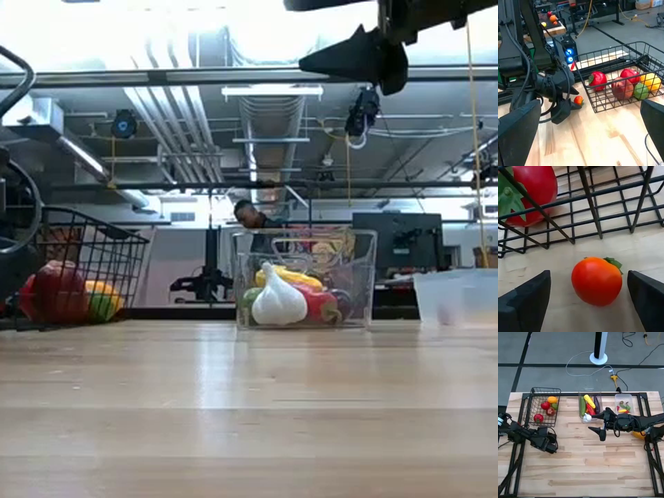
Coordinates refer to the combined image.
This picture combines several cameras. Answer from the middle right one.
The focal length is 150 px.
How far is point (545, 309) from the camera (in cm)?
9.3
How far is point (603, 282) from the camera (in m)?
0.091
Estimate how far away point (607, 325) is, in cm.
10.7
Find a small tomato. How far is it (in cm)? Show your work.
Location: (596, 280)
Edge pixels: (571, 281), (622, 282)
Span in pixels = √((622 − 571)² + (282 − 281)²) = 51 px
Physical span ≈ 3.3 cm
Distance from the camera = focal length × physical span ÷ span in pixels = 150 × 3.3 ÷ 51 = 9.7 cm
